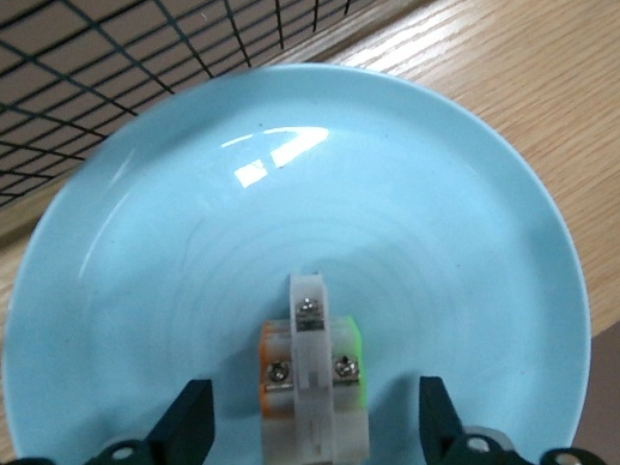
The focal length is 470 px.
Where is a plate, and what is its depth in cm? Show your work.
Position in the image: (139, 253)
Endpoints: (14, 284), (584, 284)
Apparent size = 584 - 14 = 570 px
Real size ~ 18.3 cm
Distance from the camera = focal length * real size / apparent size = 470 * 18.3 / 570 = 15.1 cm
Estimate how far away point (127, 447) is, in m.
0.112
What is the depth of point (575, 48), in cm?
17.2
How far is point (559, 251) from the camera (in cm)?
16.3
